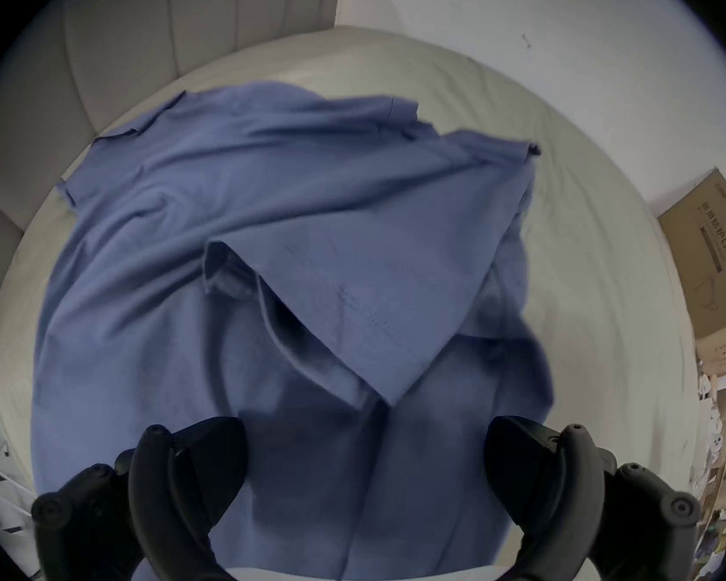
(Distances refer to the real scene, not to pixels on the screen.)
The distance of pixel (x=562, y=324) from pixel (x=574, y=210) is about 0.171 meters.
Relative to the camera, pixel (x=577, y=320) sits at a depth of 0.145 meters.
Pixel (x=577, y=320) lies at a distance from pixel (x=550, y=350) of about 0.047 meters.
In camera coordinates, pixel (x=563, y=169) has a depth of 0.253 meters.
In this photo, of pixel (x=574, y=210) and pixel (x=562, y=324), the more distant one is pixel (x=574, y=210).
